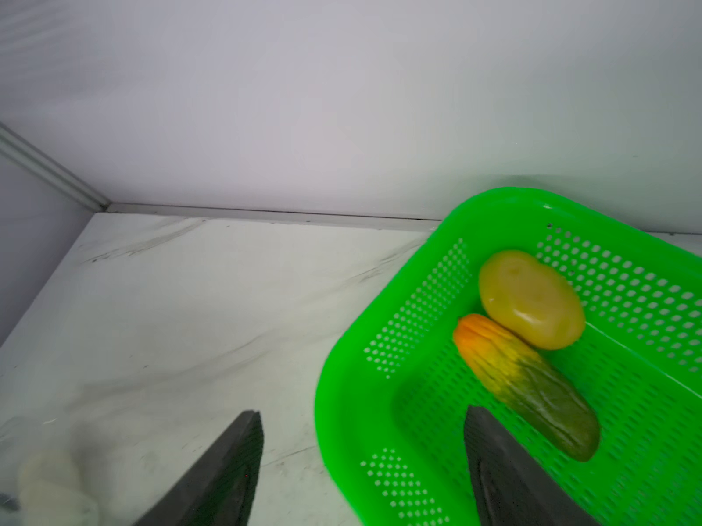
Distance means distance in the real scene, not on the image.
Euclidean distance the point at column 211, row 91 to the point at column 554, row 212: 35 centimeters
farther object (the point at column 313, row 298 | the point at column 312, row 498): the point at column 313, row 298
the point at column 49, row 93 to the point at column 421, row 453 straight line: 61 centimeters
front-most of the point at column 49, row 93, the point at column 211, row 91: the point at column 211, row 91
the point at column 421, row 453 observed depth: 27 centimeters
